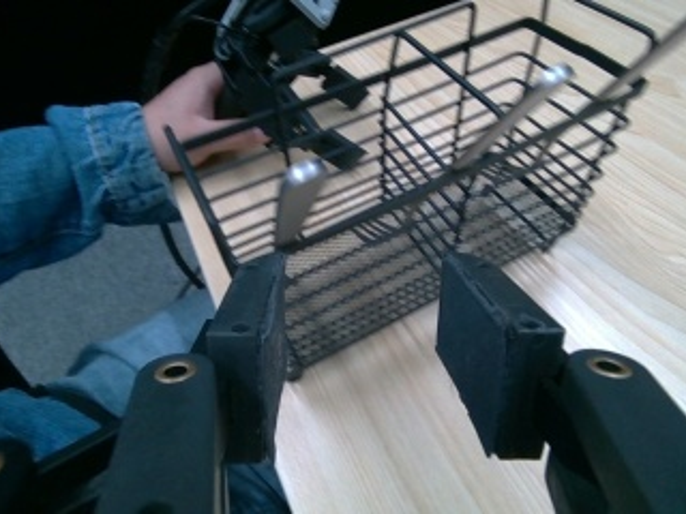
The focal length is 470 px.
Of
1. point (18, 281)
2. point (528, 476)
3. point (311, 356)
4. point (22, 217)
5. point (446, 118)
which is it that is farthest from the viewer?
point (18, 281)

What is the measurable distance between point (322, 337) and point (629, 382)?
22.9cm

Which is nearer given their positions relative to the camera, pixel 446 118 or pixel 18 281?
pixel 446 118

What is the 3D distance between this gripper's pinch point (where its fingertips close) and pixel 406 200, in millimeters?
77

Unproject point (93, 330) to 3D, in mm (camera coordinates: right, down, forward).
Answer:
(-589, 174, 1072)

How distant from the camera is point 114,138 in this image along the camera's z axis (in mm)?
339

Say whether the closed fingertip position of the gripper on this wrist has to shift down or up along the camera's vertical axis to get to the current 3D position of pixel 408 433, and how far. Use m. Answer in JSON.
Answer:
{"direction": "down", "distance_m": 0.087}

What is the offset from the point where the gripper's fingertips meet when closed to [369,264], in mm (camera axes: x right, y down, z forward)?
(13, -1, 203)

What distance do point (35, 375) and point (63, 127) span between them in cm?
91.1

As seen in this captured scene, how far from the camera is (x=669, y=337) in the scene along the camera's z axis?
270 millimetres

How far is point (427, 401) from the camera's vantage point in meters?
0.258

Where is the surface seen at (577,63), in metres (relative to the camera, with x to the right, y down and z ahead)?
(0.217, -0.179, 0.436)

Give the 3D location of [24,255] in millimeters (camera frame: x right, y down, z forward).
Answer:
(-243, -1, 344)

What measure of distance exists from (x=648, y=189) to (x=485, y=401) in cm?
32.9

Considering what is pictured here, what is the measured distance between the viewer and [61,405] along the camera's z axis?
0.957 ft

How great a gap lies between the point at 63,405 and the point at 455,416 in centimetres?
24.5

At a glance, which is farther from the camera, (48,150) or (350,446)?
(48,150)

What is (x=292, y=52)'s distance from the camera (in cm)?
32.5

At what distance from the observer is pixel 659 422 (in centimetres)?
5.8

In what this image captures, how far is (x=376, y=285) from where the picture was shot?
1.002 ft

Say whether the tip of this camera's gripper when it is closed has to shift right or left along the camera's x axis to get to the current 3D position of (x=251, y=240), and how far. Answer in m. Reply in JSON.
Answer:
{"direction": "left", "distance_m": 0.069}

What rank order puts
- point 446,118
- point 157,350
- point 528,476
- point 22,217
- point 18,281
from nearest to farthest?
1. point 528,476
2. point 22,217
3. point 157,350
4. point 446,118
5. point 18,281

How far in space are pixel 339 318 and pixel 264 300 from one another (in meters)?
0.213

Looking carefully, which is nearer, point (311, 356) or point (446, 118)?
point (311, 356)

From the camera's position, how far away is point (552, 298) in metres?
0.291

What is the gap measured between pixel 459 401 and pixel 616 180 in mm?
210

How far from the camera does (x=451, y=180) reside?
0.605ft
